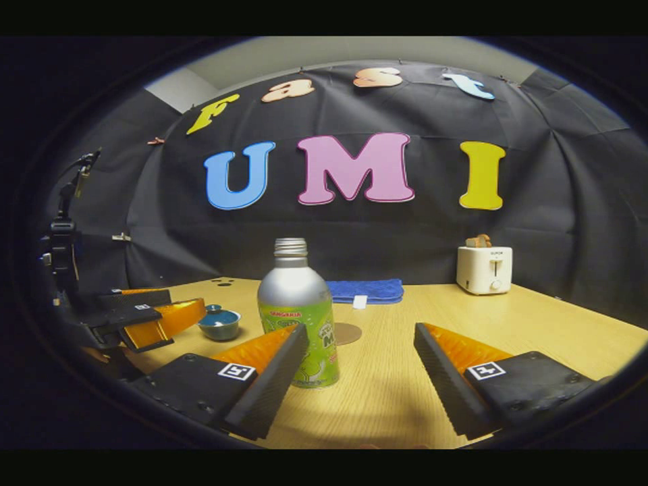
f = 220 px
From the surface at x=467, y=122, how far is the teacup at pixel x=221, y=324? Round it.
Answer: The distance from the surface at x=467, y=122 to the teacup at pixel x=221, y=324 is 93 cm.
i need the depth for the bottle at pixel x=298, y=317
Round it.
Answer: The distance from the camera to the bottle at pixel x=298, y=317 is 16 cm.
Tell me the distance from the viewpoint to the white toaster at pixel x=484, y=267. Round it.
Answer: In camera coordinates, the white toaster at pixel x=484, y=267 has a depth of 42 cm.
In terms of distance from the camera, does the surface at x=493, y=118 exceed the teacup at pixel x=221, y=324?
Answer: Yes.
